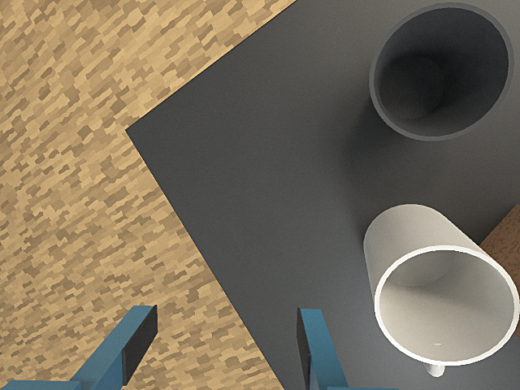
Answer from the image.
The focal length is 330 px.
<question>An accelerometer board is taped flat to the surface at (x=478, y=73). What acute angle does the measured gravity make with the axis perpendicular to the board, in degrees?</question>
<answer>81</answer>
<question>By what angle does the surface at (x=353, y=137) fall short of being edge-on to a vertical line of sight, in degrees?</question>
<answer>90</answer>
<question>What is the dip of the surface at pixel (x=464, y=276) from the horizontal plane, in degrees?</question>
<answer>90</answer>
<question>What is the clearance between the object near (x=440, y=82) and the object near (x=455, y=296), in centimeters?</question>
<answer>6.4</answer>
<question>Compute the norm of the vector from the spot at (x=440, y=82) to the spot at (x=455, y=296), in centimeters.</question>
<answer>18.4</answer>
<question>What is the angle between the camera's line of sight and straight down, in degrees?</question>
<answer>18</answer>
